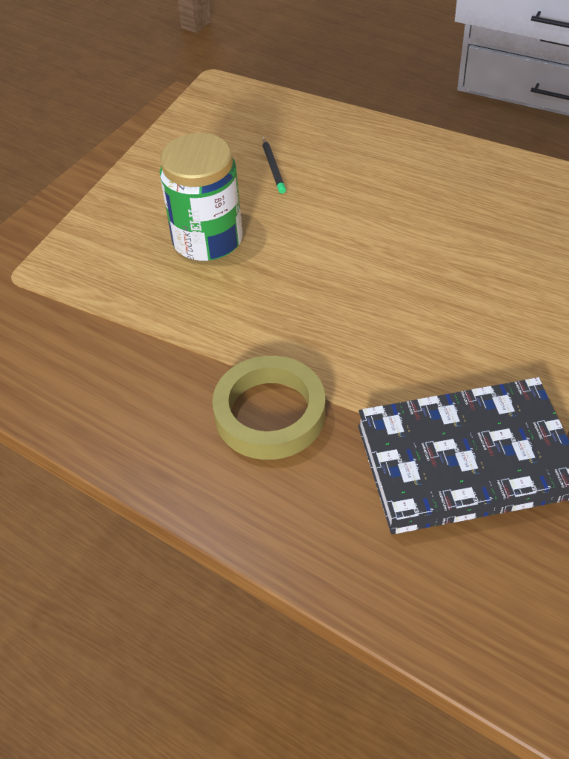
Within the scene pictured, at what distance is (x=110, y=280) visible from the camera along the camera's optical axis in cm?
102.9

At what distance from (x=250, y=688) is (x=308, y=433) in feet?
2.903

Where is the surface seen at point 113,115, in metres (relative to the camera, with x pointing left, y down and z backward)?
(0.480, -0.740, -2.655)

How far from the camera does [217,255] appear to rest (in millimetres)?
1032

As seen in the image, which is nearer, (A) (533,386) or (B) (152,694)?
(A) (533,386)

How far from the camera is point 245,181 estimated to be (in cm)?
112.6

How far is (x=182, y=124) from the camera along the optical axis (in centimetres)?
120.1

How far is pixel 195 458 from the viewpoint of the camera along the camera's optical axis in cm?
87.9

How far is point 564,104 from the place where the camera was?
2.540m

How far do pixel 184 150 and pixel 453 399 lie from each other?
1.240 feet

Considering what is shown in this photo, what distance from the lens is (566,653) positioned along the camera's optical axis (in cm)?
74.8

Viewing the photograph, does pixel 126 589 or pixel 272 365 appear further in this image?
pixel 126 589

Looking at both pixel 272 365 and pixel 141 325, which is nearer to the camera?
pixel 272 365

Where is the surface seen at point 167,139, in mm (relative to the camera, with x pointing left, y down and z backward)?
(147, -300, -1183)

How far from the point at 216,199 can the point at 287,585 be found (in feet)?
1.338

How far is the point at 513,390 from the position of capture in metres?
0.882

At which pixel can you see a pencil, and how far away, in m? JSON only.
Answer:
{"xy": [273, 167], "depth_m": 1.127}

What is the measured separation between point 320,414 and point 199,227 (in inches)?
10.24
